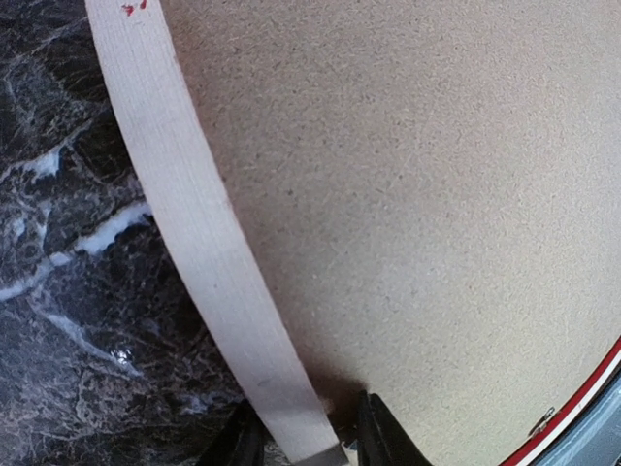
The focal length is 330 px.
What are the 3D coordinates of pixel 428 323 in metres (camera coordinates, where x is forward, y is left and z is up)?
(0.094, -0.039, -0.027)

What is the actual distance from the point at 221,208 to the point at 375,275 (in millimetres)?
44

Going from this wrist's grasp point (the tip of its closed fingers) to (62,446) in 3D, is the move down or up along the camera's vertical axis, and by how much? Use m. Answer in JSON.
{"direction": "down", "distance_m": 0.021}

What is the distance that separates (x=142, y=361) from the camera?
84mm

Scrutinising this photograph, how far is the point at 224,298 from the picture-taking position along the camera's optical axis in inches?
2.79

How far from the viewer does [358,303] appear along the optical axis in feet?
0.29

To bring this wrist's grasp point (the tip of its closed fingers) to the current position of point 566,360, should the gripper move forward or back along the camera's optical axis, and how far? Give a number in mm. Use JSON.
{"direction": "forward", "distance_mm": 32}

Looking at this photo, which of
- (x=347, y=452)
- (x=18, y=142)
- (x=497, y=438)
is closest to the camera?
(x=18, y=142)

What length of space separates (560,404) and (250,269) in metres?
0.19

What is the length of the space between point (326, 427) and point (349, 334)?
29mm

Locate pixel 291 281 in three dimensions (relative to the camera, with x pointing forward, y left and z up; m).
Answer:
(0.082, 0.003, -0.012)

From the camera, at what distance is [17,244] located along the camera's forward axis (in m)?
0.07

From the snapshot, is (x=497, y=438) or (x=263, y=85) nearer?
(x=263, y=85)

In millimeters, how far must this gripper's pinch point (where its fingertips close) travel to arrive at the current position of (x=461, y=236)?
70

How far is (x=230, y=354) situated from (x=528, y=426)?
0.16 m

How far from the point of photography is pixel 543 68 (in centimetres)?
9.8

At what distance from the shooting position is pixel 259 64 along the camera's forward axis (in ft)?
0.23

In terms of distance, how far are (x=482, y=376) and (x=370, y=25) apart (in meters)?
0.12

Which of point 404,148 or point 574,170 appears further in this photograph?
point 574,170

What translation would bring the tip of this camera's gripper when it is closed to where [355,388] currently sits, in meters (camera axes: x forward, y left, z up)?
(0.000, -0.014, 0.007)

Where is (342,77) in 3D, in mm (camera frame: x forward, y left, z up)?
(76, -10, 39)

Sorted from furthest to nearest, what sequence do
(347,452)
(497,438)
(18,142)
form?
1. (497,438)
2. (347,452)
3. (18,142)

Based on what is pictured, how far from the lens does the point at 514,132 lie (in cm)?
9.5

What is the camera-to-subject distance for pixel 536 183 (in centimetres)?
10.1

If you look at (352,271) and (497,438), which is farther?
(497,438)

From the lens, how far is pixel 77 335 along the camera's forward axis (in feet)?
0.25

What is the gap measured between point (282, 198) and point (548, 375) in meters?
0.15
